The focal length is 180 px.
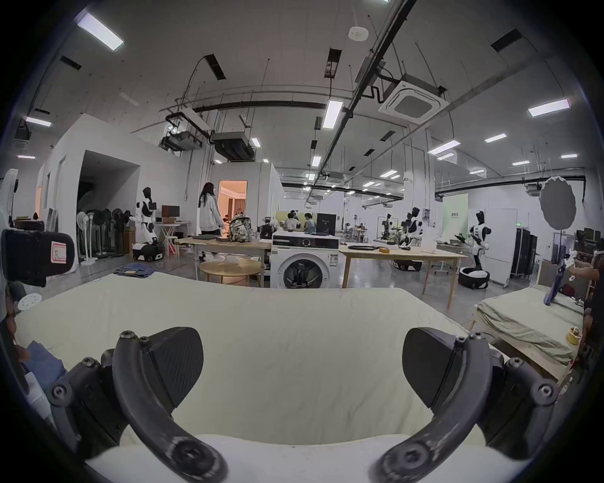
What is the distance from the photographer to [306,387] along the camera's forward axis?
355mm

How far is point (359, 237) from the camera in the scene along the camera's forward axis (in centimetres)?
800.4

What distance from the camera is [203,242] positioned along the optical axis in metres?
1.528

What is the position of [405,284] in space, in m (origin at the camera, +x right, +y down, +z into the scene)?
(1.943, 0.804, 2.939)

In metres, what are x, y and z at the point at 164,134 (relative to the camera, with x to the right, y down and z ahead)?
(-4.525, -3.526, 4.000)

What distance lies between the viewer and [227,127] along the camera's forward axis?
247.60 inches

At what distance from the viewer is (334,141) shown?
17.098ft

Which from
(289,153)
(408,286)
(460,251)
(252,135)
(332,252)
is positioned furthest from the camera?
(289,153)

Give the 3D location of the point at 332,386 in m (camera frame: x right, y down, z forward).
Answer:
(0.079, 0.371, 0.357)

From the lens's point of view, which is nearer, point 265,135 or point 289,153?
point 265,135

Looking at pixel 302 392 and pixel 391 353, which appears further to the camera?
pixel 391 353

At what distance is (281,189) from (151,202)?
20.149 feet

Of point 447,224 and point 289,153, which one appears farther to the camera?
point 289,153

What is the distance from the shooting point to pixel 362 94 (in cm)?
263.8

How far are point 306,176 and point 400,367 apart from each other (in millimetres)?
9058

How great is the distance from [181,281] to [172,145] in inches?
234.60

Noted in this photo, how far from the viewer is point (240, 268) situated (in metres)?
1.826

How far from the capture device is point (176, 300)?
0.691 meters

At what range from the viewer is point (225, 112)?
520.2 cm

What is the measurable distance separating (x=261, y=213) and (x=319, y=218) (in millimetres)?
3048

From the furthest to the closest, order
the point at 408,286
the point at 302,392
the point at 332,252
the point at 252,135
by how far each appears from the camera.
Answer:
the point at 252,135 → the point at 408,286 → the point at 332,252 → the point at 302,392

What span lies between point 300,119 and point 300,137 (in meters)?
1.618

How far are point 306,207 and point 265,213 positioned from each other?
273.6cm
